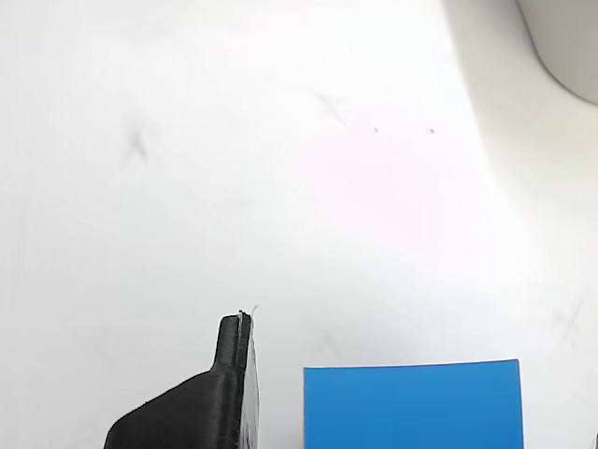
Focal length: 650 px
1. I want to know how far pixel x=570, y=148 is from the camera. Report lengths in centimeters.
About 26.9 centimeters.
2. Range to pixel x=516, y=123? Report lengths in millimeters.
About 275 millimeters.
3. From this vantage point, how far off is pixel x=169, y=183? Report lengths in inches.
About 10.5 inches.
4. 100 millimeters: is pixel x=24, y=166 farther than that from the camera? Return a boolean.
True
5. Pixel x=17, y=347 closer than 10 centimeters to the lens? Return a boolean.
False
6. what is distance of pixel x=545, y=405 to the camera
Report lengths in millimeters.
About 220 millimeters.
